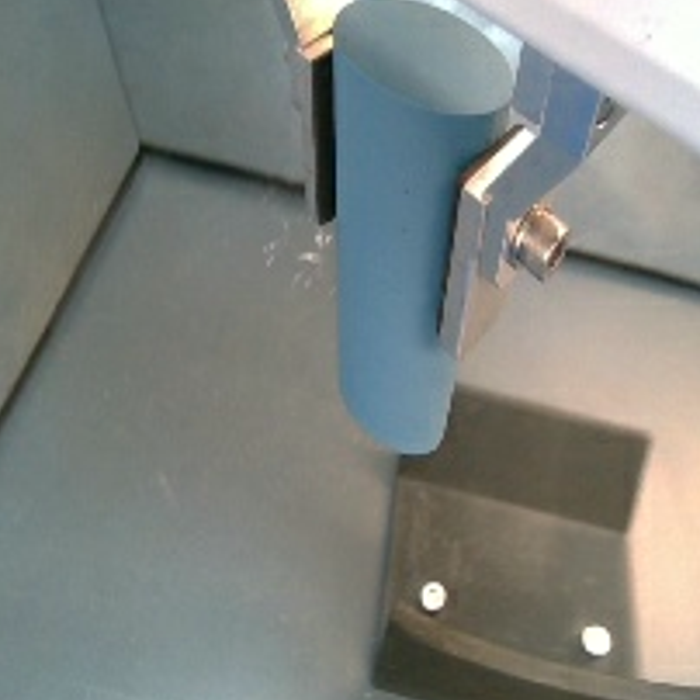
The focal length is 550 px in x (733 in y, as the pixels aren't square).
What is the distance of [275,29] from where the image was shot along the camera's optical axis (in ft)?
1.173

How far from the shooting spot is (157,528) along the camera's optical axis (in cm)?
26.5

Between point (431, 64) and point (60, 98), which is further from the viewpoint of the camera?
point (60, 98)

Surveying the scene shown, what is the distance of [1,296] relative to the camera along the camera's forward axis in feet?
0.953

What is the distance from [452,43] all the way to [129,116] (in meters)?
0.310

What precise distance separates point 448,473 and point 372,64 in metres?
0.186

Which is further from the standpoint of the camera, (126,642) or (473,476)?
(473,476)

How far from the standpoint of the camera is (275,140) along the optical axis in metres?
0.372

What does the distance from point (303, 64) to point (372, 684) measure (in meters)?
0.195

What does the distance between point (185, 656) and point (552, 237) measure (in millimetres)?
209

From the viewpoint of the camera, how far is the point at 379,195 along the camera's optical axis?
0.429 feet

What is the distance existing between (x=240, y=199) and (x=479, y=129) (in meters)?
0.281

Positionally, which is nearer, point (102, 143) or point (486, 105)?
point (486, 105)

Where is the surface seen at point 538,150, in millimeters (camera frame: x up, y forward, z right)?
(30, 106, 37)

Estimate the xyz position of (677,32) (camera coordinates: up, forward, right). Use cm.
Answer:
(3.0, 6.6, 4.1)

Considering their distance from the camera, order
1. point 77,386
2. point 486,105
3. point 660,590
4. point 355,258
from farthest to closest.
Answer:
point 77,386
point 660,590
point 355,258
point 486,105

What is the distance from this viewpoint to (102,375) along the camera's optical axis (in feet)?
0.993

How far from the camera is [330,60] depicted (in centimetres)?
13.2

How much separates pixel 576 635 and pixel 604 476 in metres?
0.060

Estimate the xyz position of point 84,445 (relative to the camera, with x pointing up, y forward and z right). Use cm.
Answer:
(-3.7, 28.3, -13.7)

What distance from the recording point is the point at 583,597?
253 millimetres

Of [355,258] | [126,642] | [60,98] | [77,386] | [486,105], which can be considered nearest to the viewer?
[486,105]

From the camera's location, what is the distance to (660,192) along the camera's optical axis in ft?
1.130
